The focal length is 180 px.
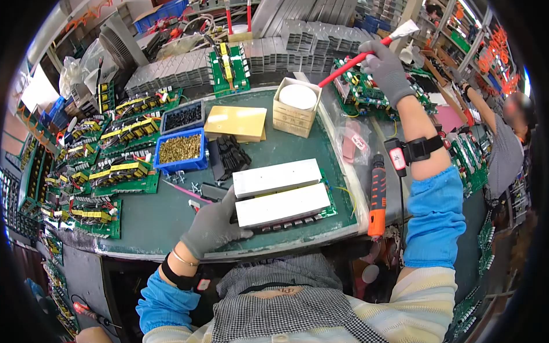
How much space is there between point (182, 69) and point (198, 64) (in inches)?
2.47

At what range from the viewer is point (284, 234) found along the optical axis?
1.239ft

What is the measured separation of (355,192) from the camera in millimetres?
416

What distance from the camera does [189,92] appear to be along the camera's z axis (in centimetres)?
58.3

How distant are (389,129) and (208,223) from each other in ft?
2.029

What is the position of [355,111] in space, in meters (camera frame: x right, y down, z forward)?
(0.280, -0.206, 0.545)

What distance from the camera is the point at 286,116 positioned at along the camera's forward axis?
43.4 centimetres

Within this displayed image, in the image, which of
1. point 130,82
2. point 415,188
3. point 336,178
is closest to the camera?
point 415,188

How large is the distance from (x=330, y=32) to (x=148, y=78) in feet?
2.444

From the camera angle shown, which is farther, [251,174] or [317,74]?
[317,74]

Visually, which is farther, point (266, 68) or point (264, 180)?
point (266, 68)

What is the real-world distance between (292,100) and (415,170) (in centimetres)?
31.4

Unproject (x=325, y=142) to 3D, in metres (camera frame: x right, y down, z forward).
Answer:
(0.144, -0.083, 0.483)

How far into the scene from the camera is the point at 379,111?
54.8cm

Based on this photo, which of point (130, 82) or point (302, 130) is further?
point (130, 82)

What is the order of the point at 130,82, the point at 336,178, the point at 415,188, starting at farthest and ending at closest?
the point at 130,82 > the point at 336,178 > the point at 415,188

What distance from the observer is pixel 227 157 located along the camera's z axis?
42.4 cm

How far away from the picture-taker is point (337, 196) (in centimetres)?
41.6

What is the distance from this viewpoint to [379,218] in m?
0.348

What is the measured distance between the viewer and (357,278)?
2.204ft

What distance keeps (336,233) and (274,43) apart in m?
0.698

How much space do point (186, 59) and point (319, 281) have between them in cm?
91.9

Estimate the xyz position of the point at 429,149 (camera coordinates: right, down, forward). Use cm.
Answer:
(24.4, -3.3, 19.8)
